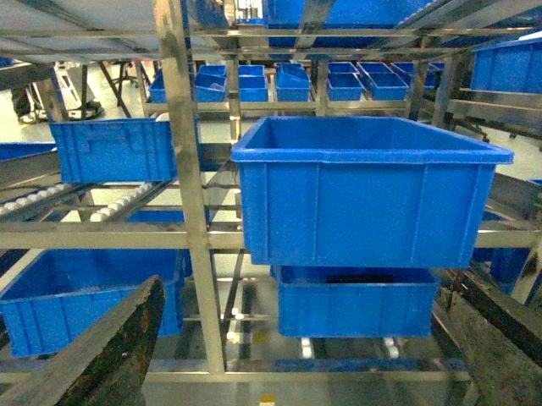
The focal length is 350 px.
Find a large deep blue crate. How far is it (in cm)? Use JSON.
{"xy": [341, 190], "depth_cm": 45.3}
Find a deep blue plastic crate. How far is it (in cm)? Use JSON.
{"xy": [318, 308], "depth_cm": 91.8}
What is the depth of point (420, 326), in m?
0.943
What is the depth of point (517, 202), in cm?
76.5
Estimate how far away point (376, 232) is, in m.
0.477
